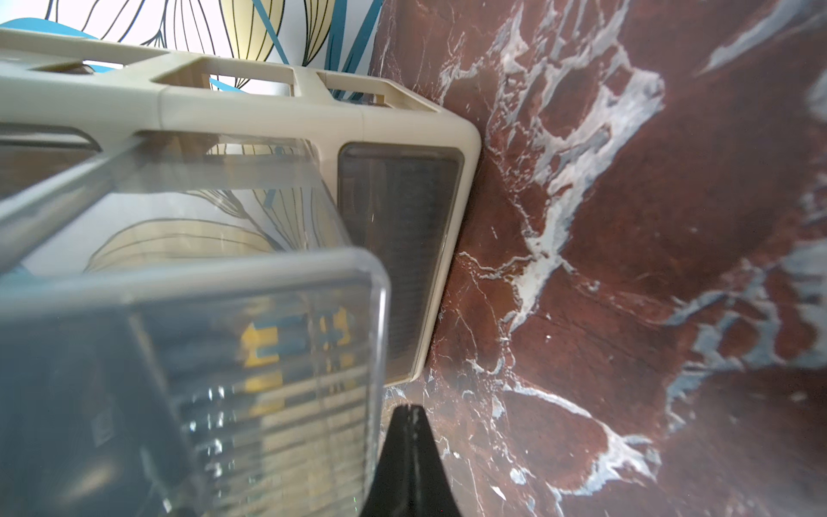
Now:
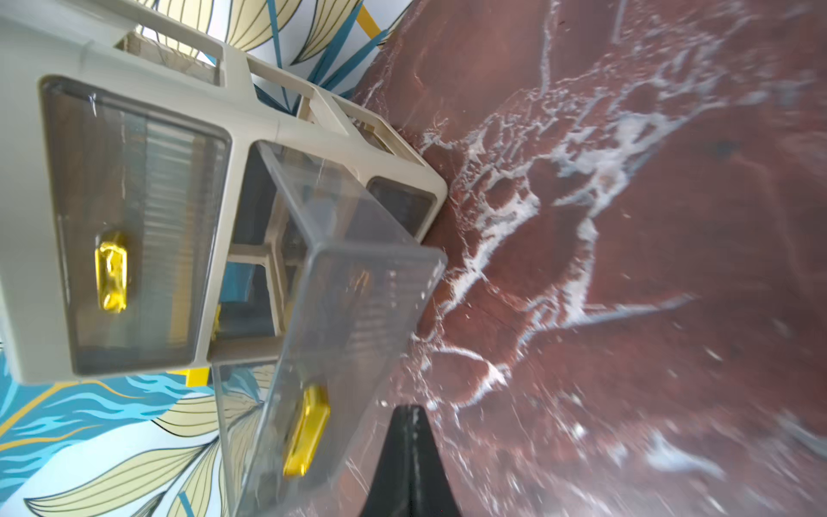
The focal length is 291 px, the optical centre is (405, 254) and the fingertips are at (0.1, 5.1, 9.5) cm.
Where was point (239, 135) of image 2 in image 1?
[105, 131]
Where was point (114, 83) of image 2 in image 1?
out of view
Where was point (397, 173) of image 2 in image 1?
[385, 129]
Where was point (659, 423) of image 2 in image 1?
out of view
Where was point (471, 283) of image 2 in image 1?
[545, 277]
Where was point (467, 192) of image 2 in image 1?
[512, 128]
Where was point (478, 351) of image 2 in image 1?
[578, 399]
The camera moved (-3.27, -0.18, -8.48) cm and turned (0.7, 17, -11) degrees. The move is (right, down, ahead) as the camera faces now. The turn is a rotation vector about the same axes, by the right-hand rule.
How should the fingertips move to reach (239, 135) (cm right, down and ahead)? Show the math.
Same point in image 1: (105, 131)
Lens distortion: small
Without the rotation = (105, 131) rotated by (-0.7, -17, 11) degrees = (-104, -16)
Parallax in x = -104 - 239 = -343 px
Pixels from centre = -104 - 405 = -509 px
Depth = (focal length * move right - pixels from centre * move ahead) / parallax = (291 * (-3.27) - (-509) * (-8.48)) / (-343) = (-951.57 - 4316.32) / (-343) = -5267.89 / (-343) = 15.4 cm
Right of the camera: about -8.8 cm
Down from the camera: about -5.9 cm
Offset = (right, down, depth) - fingertips = (-8.8, -5.9, 15.4) - (0.1, 5.1, 9.5) = (-8.9, -11.0, 5.9) cm
If I closed now, would that point be between the fingertips? no
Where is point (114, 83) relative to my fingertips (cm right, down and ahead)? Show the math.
Same point in image 1: out of view, so can't triangulate
Estimated depth: about 12.2 cm
Right of the camera: about -12.3 cm
Down from the camera: about -6.7 cm
Offset = (right, down, depth) - fingertips = (-12.3, -6.7, 12.2) - (0.1, 5.1, 9.5) = (-12.4, -11.8, 2.7) cm
If I closed now, would that point be between the fingertips? no
